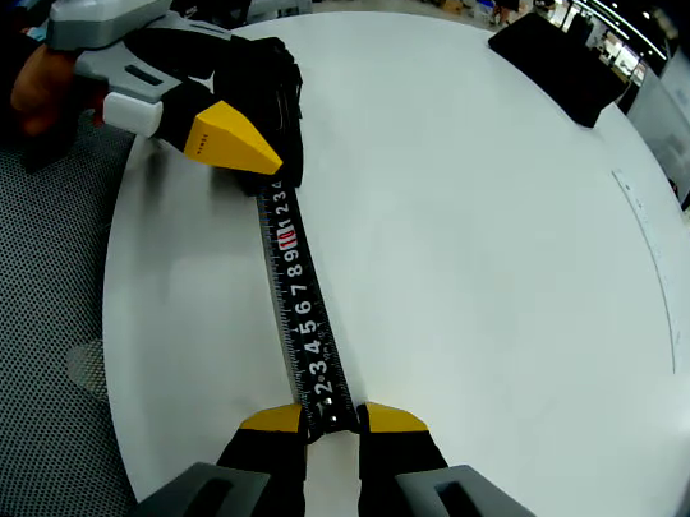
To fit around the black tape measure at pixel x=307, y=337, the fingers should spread 2.3 cm.
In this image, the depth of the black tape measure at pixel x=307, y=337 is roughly 11.7 cm.
